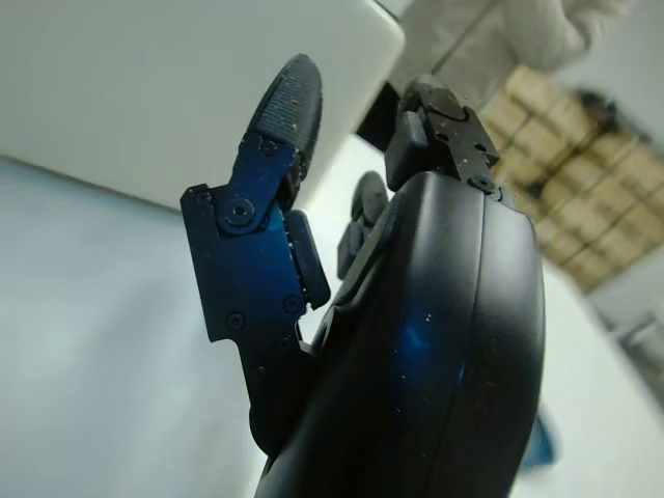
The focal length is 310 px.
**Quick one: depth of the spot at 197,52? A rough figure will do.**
Roughly 145 millimeters

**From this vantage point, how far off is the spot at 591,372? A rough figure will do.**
Roughly 386 millimeters

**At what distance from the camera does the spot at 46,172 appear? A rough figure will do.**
Roughly 173 millimeters

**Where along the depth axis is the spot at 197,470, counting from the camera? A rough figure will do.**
Roughly 128 millimeters

